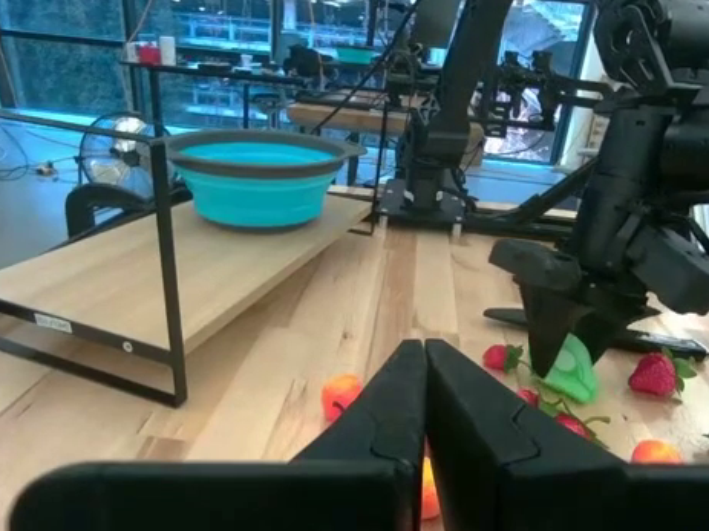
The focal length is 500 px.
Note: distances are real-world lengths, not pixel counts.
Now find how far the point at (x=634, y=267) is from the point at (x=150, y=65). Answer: They're about 3.82 meters apart.
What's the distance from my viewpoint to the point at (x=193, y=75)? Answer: 3.49 meters, roughly.
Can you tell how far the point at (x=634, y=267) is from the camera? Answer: Depth: 0.33 meters.
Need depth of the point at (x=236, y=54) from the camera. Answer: Approximately 3.62 meters.
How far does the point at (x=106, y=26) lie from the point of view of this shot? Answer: It's about 3.79 meters away.
